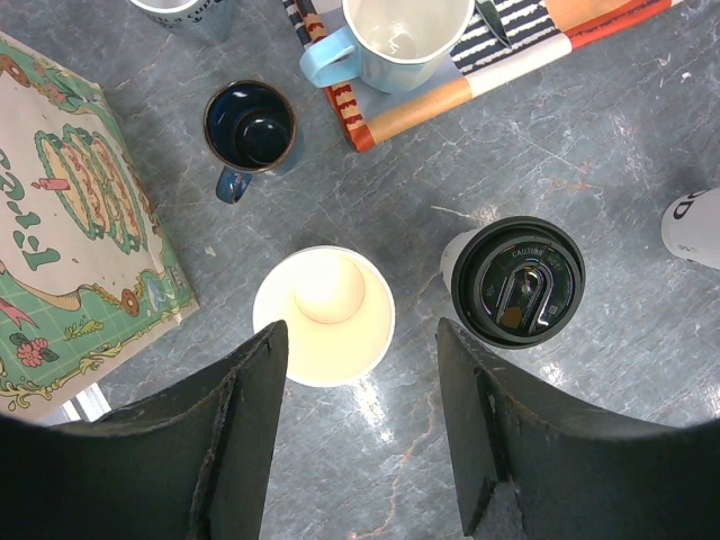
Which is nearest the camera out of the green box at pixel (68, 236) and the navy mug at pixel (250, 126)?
green box
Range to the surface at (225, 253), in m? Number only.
0.393
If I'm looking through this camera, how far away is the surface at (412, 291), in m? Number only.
0.406
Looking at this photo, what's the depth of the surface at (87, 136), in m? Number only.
0.301
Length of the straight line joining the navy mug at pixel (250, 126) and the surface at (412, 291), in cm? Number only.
20.0
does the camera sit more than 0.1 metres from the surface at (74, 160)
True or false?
True.
